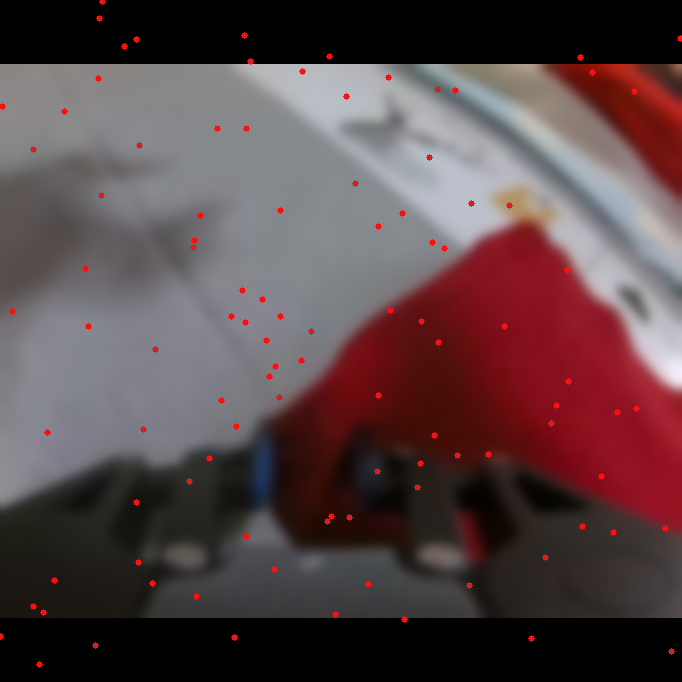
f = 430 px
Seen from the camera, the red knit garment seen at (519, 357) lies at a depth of 0.180 m.
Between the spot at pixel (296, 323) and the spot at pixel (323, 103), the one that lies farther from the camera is the spot at pixel (323, 103).
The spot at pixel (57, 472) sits 0.129 m from the camera.
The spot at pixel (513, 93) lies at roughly 0.674 m from the camera.
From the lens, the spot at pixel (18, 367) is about 0.146 m away.
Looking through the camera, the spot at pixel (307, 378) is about 0.202 m away.
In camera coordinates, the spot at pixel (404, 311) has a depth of 0.173 m.
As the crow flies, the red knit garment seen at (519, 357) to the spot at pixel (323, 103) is 0.377 m.
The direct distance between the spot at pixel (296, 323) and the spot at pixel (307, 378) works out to 0.034 m.
